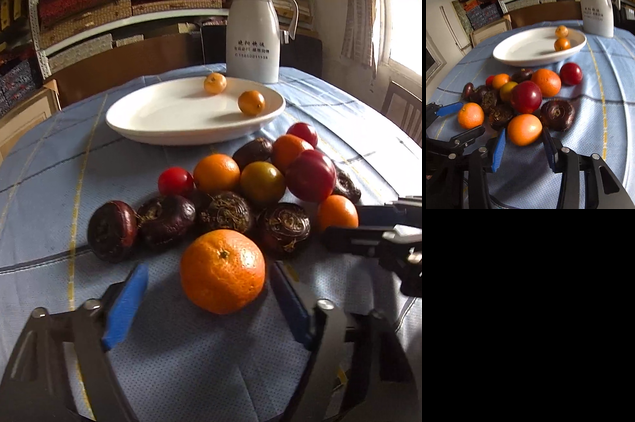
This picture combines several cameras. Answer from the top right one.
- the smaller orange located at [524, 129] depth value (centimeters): 11
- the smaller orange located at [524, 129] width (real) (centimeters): 4
